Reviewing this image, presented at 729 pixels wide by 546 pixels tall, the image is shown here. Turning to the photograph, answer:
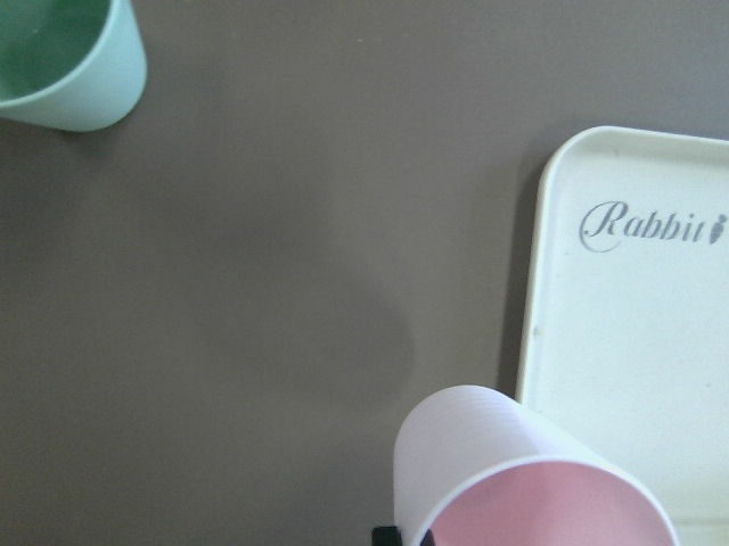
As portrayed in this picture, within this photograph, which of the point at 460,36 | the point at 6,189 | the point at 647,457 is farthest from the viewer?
the point at 647,457

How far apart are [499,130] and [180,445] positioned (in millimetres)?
222

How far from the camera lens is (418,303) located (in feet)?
0.883

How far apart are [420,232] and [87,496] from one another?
20.4 centimetres

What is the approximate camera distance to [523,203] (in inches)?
10.84

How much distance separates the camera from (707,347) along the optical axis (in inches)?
11.68

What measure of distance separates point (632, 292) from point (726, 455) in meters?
0.114

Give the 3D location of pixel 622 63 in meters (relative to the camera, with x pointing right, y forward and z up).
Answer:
(0.137, 0.281, 0.113)

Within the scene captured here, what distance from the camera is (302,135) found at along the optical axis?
25.6 cm

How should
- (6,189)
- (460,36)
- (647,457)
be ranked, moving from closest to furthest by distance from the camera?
(6,189) < (460,36) < (647,457)

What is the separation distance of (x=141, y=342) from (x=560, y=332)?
0.211 metres

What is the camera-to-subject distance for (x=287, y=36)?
25.2 cm

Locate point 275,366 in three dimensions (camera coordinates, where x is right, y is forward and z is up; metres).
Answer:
(-0.044, 0.260, -0.044)

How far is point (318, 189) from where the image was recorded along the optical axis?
258 mm

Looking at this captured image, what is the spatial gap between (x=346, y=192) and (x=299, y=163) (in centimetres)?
2.7

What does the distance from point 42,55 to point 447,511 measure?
0.261 meters

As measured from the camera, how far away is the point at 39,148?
0.781 ft

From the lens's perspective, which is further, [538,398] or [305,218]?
[538,398]

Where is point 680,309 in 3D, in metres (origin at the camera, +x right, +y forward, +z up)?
(0.174, 0.292, -0.019)

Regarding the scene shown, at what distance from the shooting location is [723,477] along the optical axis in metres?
0.302

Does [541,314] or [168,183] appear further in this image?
[541,314]

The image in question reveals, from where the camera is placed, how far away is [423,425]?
0.637 feet
